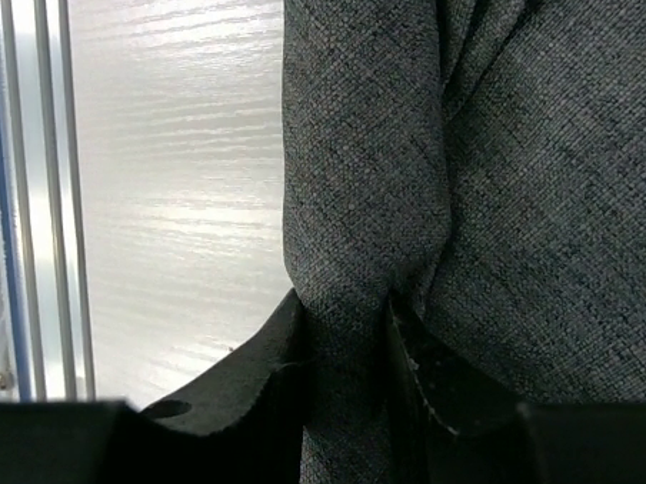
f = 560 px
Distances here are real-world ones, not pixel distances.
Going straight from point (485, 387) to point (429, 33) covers 7.9 centimeters.
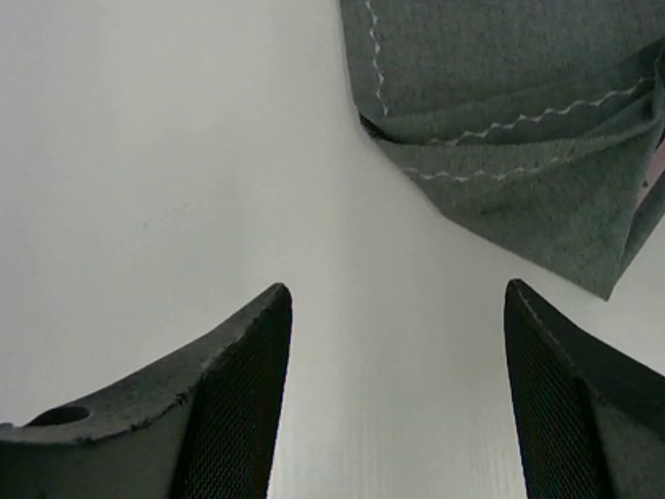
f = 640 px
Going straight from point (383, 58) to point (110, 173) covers 19.1 centimeters.
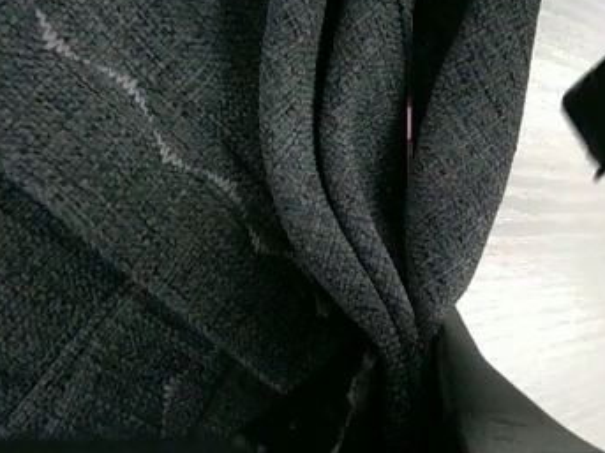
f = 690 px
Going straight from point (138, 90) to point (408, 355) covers 6.0 centimeters.
